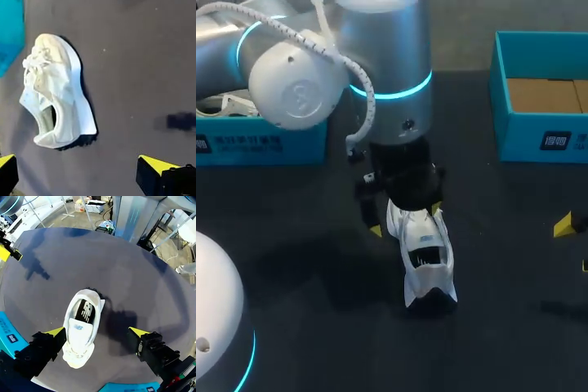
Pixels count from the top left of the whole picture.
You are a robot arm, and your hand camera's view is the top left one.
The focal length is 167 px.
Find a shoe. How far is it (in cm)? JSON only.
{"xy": [59, 94], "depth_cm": 31.6}
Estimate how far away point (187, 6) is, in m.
0.19
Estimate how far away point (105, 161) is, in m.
0.33
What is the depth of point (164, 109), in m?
0.24
